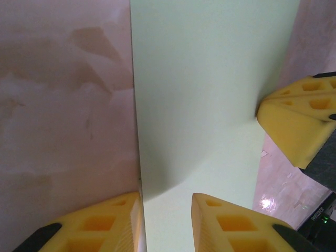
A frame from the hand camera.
Hand frame: the sheet at (210, 79)'s up/down offset from the tool axis, in centimeters? Round it. Answer: Up: 5 cm.
Right or left: which way to slide the gripper toward the sheet at (210, 79)? Answer: Right.
Depth of the sheet at (210, 79) from the viewer, in centimeters? Round it. Answer: 9 cm.
